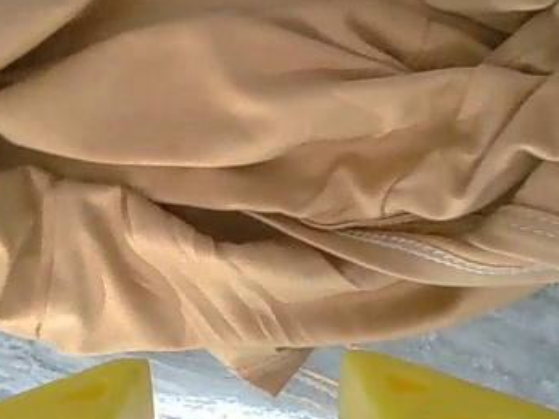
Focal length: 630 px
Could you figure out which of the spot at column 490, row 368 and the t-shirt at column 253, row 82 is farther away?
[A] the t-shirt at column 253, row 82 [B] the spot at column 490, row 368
[B] the spot at column 490, row 368

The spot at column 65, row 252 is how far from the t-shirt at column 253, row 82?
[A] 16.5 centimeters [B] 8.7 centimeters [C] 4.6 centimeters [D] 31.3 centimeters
[B] 8.7 centimeters

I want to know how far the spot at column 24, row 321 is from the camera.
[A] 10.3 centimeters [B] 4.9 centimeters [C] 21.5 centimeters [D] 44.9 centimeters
[C] 21.5 centimeters

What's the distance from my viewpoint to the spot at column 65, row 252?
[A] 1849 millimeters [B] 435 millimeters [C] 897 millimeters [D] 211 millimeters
[D] 211 millimeters

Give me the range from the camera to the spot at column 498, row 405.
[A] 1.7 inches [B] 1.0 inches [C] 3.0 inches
[C] 3.0 inches

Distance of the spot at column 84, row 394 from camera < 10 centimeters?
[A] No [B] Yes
[B] Yes

